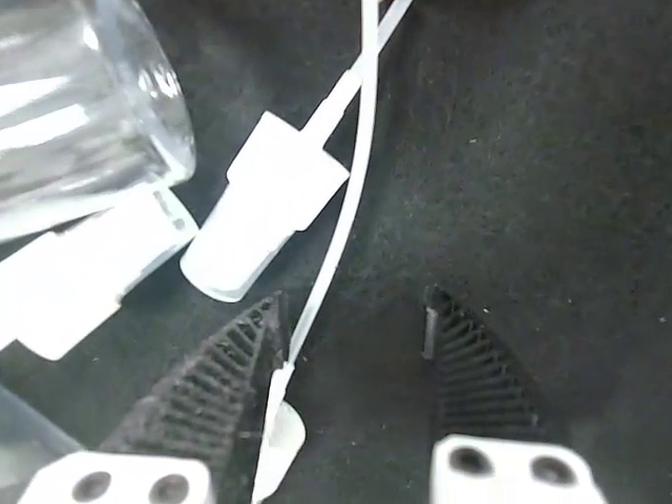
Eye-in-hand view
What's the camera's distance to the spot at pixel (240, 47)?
Around 113 millimetres
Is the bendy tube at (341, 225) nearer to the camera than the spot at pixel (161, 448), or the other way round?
The spot at pixel (161, 448)
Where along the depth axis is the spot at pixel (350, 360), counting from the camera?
Around 138 millimetres
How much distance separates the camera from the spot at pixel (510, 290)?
Around 134 millimetres
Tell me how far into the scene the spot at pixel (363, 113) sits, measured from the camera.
Around 121 millimetres
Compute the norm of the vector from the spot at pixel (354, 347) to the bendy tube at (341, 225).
Around 36 millimetres
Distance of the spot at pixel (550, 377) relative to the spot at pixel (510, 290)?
Around 32 millimetres
